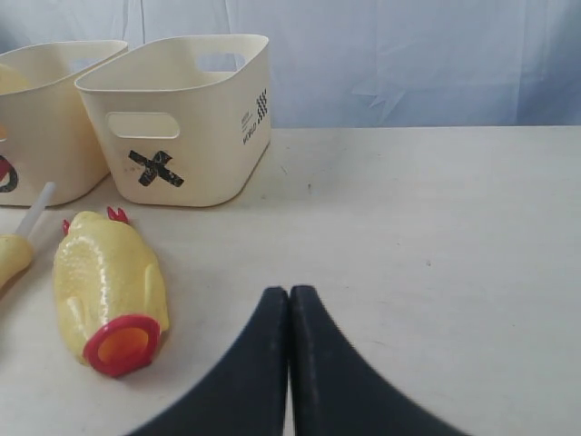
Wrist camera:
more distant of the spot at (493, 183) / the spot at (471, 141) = spot at (471, 141)
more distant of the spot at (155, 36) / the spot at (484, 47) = spot at (155, 36)
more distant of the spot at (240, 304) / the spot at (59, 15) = spot at (59, 15)
